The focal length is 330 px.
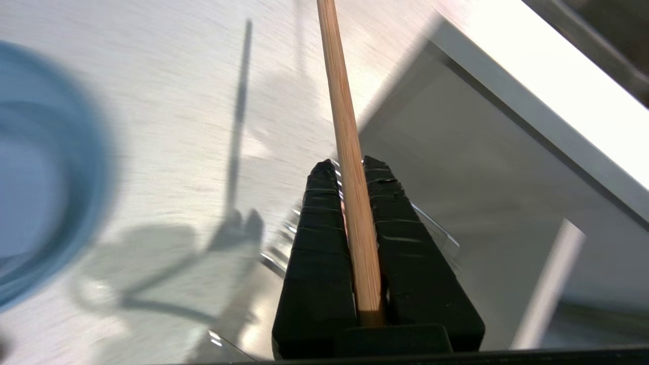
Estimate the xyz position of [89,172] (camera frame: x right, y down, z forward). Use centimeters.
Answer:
(-18.0, -1.1, 25.3)

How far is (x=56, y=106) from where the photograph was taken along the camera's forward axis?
0.842 ft

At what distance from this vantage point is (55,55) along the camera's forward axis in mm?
262

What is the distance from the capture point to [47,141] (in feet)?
0.829

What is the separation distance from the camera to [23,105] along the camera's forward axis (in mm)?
253

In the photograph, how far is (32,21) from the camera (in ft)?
0.863

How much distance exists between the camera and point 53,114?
10.07 inches

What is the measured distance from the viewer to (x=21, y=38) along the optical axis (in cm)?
26.0

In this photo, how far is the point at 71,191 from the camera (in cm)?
25.2

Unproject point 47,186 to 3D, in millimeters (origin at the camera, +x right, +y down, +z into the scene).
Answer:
(-208, 0, 247)

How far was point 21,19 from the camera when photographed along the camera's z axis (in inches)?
10.33
